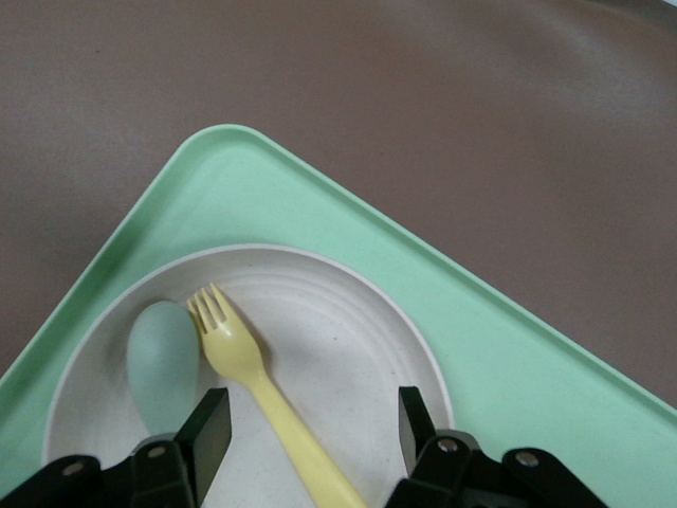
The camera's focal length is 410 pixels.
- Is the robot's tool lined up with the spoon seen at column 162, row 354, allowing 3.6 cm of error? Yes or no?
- No
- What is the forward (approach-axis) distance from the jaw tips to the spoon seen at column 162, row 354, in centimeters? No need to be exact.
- 4 cm in the pointing direction.
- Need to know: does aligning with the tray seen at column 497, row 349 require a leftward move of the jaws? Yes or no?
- No
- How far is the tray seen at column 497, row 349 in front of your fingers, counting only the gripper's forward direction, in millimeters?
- 67 mm or so.
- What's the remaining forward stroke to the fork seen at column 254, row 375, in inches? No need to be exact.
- 2 in forward.
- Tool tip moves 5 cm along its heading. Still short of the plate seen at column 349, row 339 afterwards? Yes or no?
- Yes
